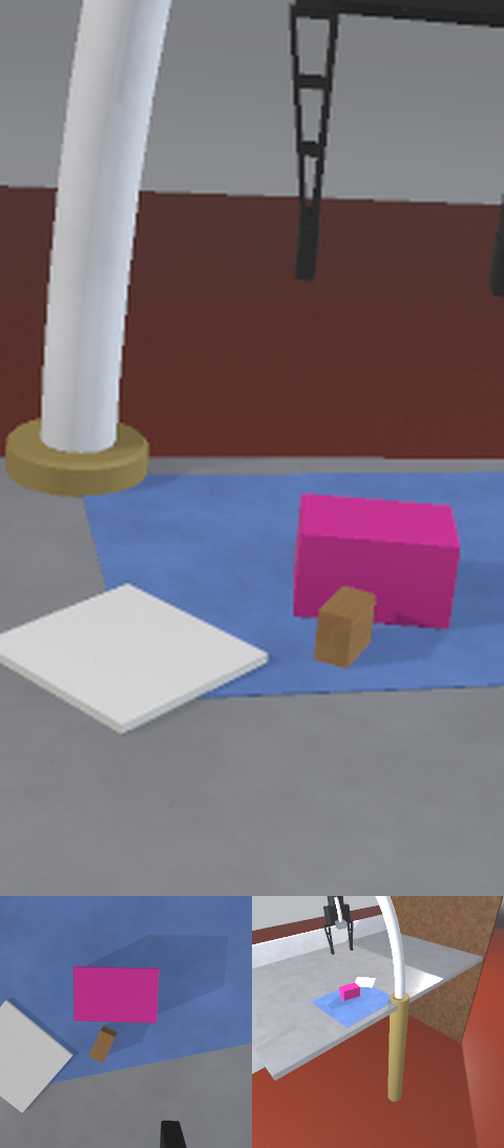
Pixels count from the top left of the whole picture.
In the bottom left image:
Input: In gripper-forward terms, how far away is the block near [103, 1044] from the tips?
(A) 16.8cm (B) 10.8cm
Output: (A)
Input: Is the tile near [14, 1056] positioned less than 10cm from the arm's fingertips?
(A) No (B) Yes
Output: (A)
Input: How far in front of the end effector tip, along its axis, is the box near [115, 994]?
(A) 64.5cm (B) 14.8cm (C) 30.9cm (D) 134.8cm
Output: (B)
